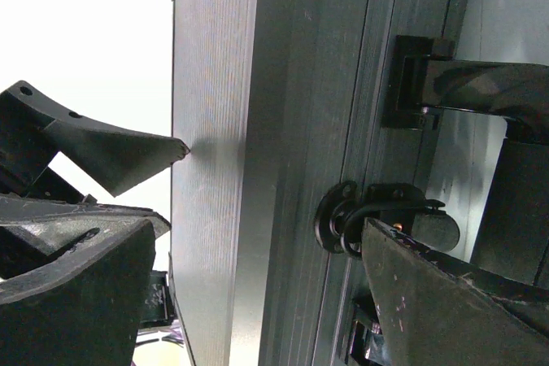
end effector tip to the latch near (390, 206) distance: 5.8 cm
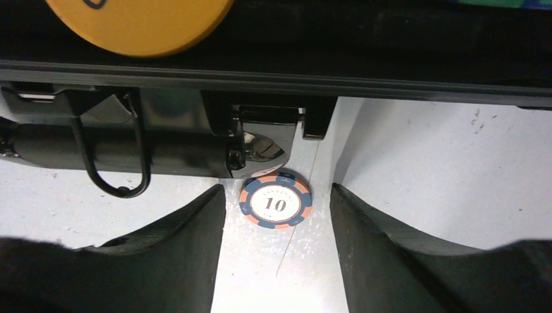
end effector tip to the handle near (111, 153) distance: 7.9 cm
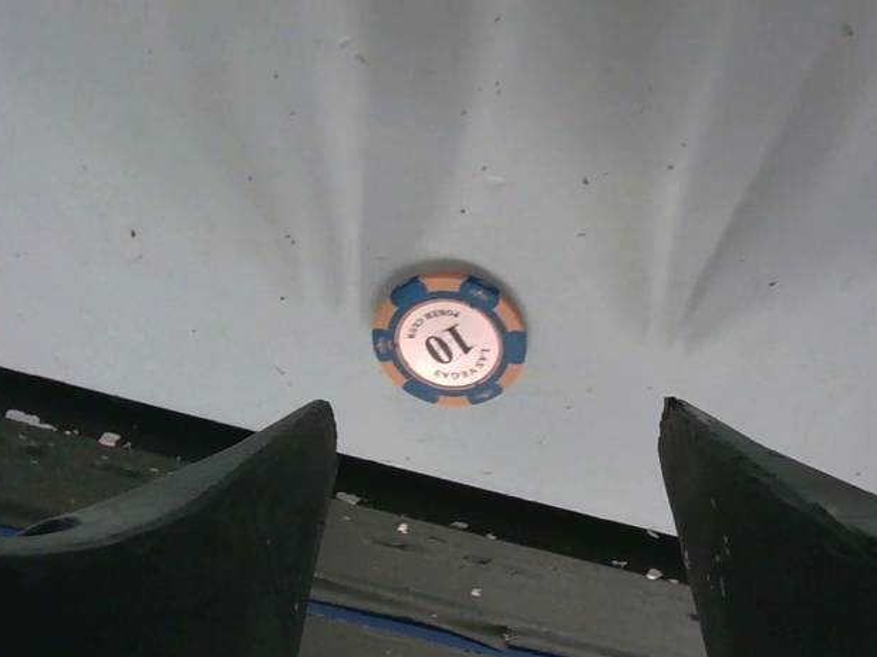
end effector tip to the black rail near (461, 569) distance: 8.6 cm
